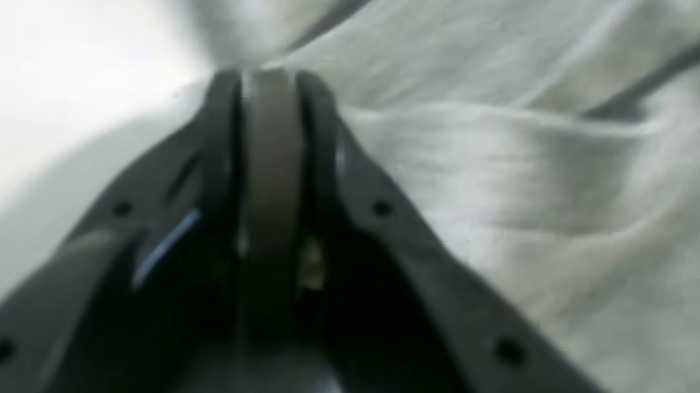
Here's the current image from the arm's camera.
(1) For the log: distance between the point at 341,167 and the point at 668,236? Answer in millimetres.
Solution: 98 millimetres
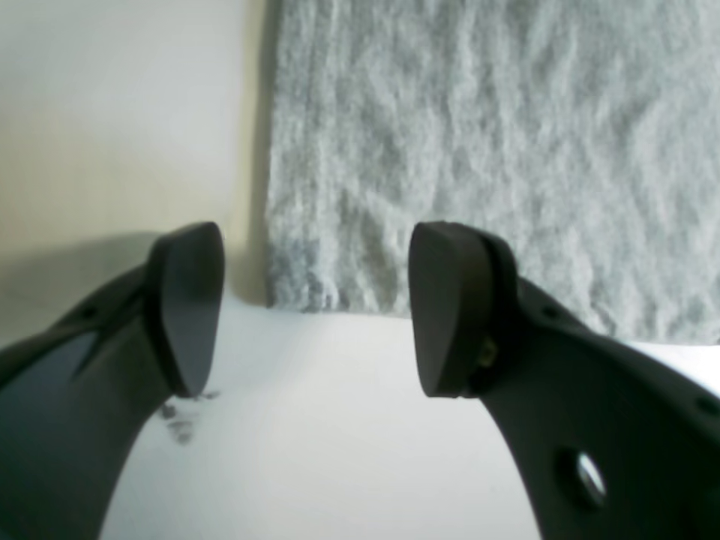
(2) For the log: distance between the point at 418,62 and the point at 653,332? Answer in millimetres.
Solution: 168 millimetres
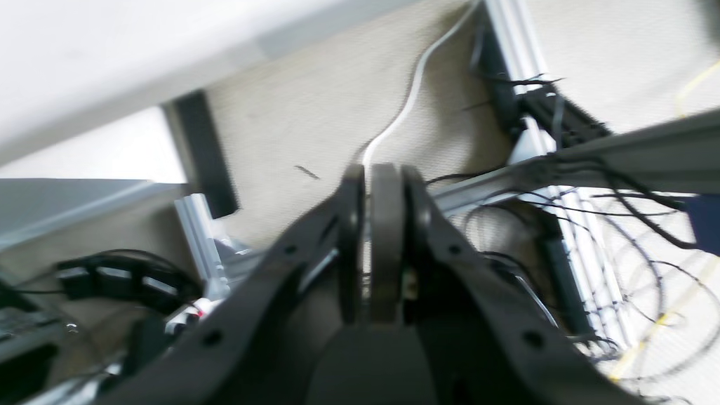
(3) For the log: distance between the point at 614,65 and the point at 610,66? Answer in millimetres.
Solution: 6 millimetres
